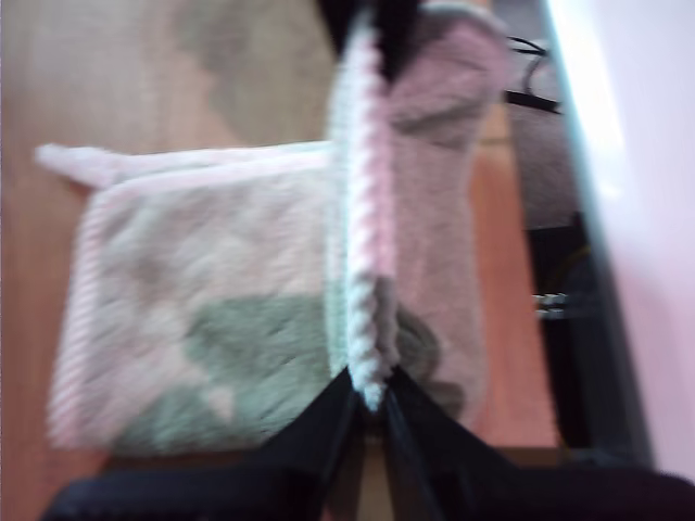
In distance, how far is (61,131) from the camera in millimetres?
265

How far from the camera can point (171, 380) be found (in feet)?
0.70

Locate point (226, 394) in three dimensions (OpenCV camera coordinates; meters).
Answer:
(-0.055, 0.055, 0.210)

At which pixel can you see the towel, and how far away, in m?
(217,326), 0.219 m

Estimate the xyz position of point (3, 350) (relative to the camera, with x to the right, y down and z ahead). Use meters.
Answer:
(-0.167, 0.040, 0.234)

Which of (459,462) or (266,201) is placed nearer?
(459,462)

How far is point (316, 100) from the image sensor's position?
0.810 ft

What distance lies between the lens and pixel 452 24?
0.481 feet

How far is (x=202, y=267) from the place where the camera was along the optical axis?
228 mm

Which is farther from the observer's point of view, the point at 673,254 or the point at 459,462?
the point at 673,254

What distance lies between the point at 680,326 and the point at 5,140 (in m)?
0.34

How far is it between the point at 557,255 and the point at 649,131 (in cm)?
6.8

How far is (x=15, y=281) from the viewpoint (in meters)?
0.24

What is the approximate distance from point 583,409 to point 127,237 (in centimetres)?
21.6

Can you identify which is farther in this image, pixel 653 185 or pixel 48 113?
pixel 48 113

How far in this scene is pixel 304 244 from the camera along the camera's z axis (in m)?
0.22

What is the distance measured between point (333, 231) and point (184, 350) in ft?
0.28

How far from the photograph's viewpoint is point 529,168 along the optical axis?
224 mm
